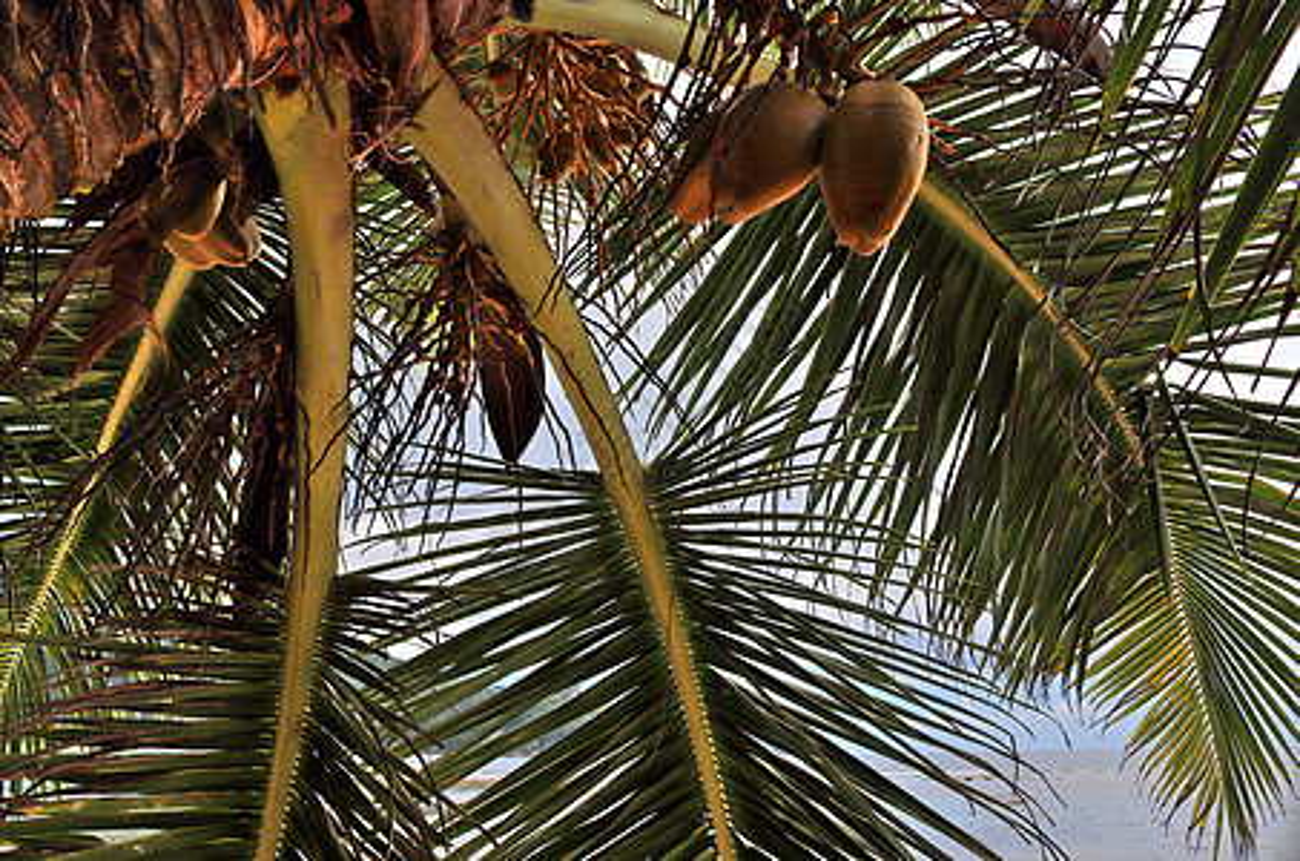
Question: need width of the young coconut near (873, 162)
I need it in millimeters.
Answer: 140 mm.

